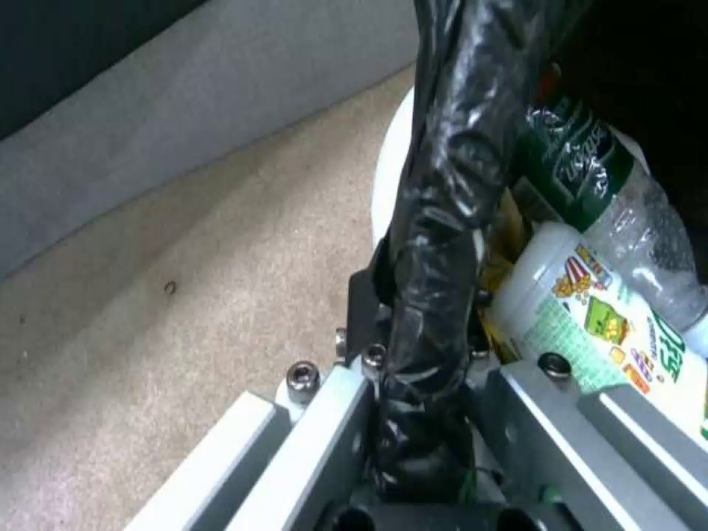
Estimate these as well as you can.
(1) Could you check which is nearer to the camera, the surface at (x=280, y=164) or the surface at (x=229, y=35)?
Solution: the surface at (x=229, y=35)
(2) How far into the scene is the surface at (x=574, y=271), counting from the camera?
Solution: 6.1 in
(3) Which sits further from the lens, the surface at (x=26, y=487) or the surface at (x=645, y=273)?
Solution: the surface at (x=26, y=487)
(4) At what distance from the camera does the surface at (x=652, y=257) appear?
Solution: 7.6 in
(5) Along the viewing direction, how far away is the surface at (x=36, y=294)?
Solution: 19.3 in
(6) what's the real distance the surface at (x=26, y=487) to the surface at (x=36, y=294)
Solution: 7.9 in
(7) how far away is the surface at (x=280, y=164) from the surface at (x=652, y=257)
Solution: 17.0 in
